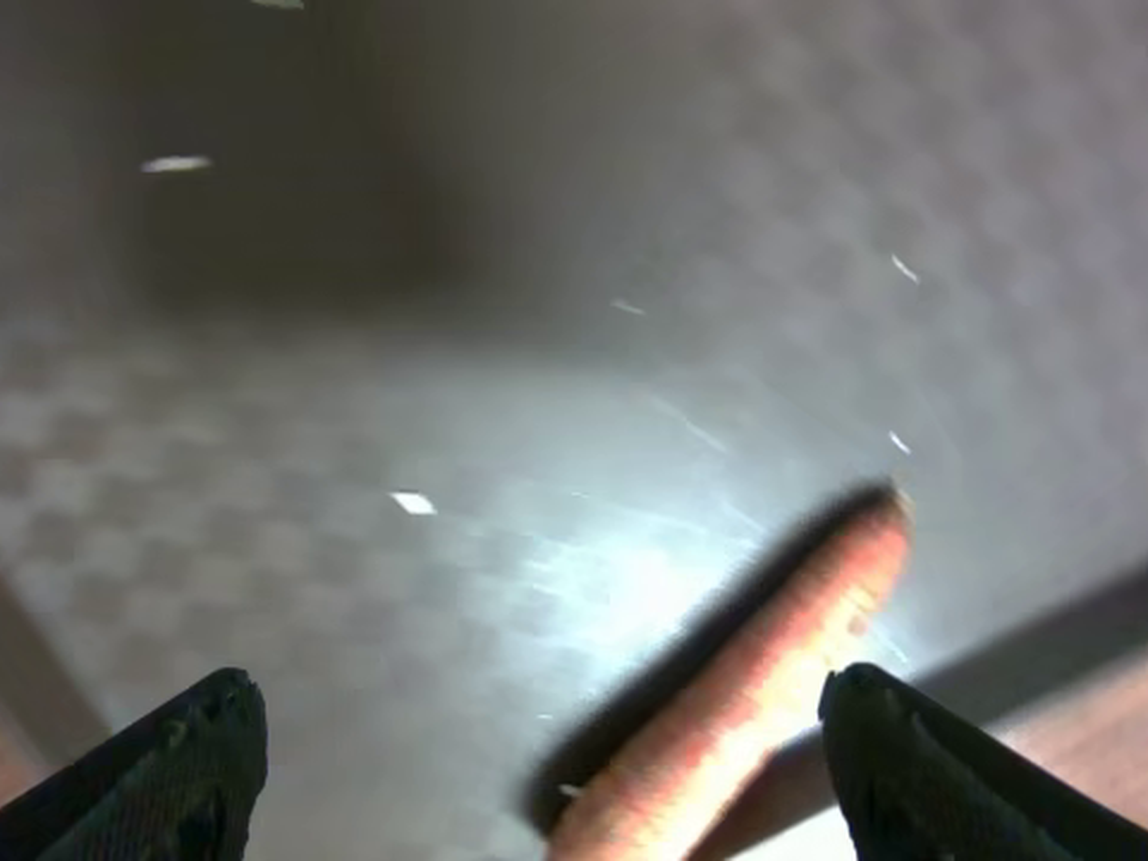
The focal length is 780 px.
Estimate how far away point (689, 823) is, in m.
0.181
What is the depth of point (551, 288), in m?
0.175
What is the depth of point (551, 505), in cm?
18.5
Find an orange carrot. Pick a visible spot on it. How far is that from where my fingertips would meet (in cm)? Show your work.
Where the fingertips would meet: pixel (532, 706), depth ~ 9.5 cm
Orange carrot: pixel (685, 766), depth ~ 18.2 cm
Forward = object depth - fingertip depth = 18.2 - 9.5 = 8.7 cm
Right of the fingertips ~ 3.5 cm
Down from the fingertips ~ 4.5 cm
Straight-line distance = sqrt(forward**2 + right**2 + down**2) = sqrt(8.7**2 + 3.5**2 + 4.5**2) = 10.4 cm
